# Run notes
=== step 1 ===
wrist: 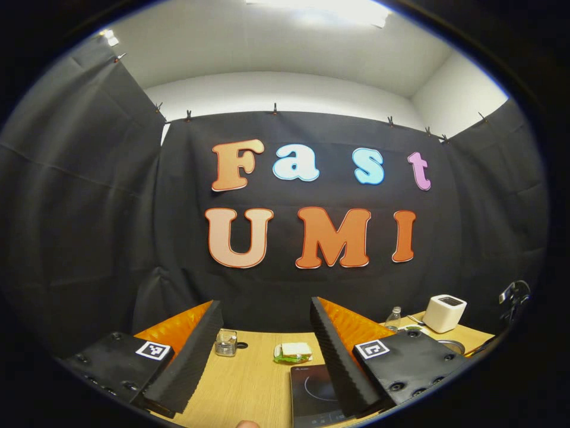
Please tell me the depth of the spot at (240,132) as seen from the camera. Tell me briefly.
105.2 centimeters or so.

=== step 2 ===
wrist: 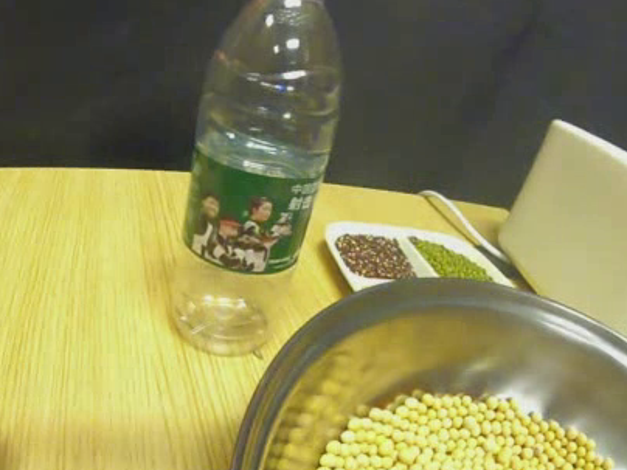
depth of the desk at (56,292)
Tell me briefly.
27.4 centimeters, roughly.

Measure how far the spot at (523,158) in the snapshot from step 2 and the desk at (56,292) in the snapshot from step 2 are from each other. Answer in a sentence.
My estimate is 62.3 centimeters.

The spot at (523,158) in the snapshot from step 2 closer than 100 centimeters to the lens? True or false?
True.

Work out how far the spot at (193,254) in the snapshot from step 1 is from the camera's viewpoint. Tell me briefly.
87.3 centimeters from the camera.

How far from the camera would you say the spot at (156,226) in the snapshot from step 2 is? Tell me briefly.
Approximately 37.8 centimeters.

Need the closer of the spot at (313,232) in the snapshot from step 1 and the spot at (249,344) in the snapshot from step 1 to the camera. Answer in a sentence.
The spot at (249,344) in the snapshot from step 1 is the nearer one.

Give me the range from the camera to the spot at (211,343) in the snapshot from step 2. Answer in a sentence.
It's roughly 26.3 centimeters from the lens.

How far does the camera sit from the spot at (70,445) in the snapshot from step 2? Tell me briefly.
18.2 centimeters.

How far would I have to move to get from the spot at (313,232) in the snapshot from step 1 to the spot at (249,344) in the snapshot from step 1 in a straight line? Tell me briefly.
Around 65.0 centimeters.

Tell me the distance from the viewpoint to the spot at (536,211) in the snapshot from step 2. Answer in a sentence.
I'd say 42.8 centimeters.

